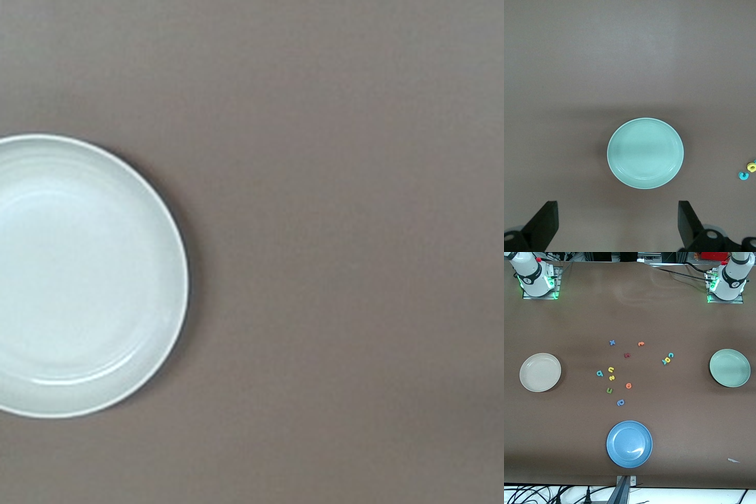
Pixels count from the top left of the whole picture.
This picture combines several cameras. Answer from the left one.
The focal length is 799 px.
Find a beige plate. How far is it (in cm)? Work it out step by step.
Pixel: (42, 276)
Edges: (44, 134), (44, 417)
Size in the image = 417 - 134 = 283 px
True size: about 19.9 cm
Depth = focal length * true size / size in the image = 799 * 19.9 / 283 = 56.2 cm
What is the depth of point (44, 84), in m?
0.546
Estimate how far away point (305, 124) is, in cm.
54.7
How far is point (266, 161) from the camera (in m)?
0.552
